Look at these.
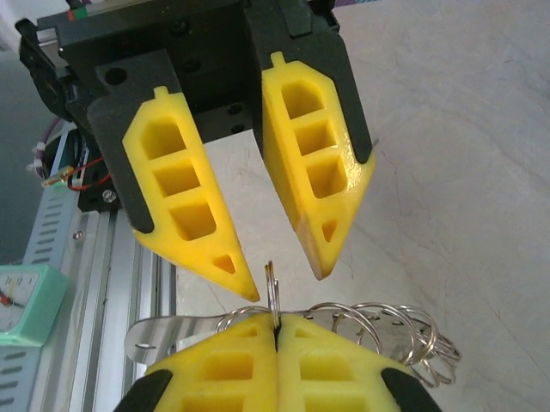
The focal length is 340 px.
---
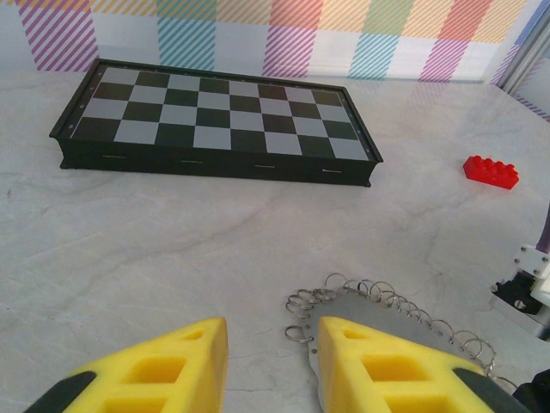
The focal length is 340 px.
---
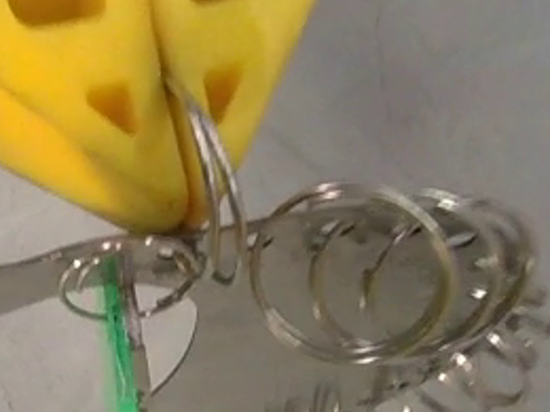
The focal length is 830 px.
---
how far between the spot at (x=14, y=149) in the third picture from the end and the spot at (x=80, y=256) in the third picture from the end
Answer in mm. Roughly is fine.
208 mm
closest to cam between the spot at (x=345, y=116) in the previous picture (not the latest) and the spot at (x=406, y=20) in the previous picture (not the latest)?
the spot at (x=345, y=116) in the previous picture (not the latest)
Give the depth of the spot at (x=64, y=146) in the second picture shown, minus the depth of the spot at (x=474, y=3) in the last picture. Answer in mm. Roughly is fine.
-55 mm
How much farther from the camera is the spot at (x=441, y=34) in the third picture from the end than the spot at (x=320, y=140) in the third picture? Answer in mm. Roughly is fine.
157 mm
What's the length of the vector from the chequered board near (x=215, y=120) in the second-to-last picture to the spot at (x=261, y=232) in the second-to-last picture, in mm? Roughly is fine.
148 mm
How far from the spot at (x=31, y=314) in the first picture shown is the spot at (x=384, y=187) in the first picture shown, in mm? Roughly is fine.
331 mm
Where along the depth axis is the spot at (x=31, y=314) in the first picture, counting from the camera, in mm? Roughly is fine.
263 mm
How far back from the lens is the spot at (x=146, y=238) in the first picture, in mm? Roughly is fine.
90 mm
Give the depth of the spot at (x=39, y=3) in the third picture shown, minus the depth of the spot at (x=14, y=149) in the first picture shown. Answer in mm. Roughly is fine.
-330 mm
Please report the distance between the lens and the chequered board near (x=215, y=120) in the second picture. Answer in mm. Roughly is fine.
395 mm
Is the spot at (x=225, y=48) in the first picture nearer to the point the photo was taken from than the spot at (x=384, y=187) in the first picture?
yes
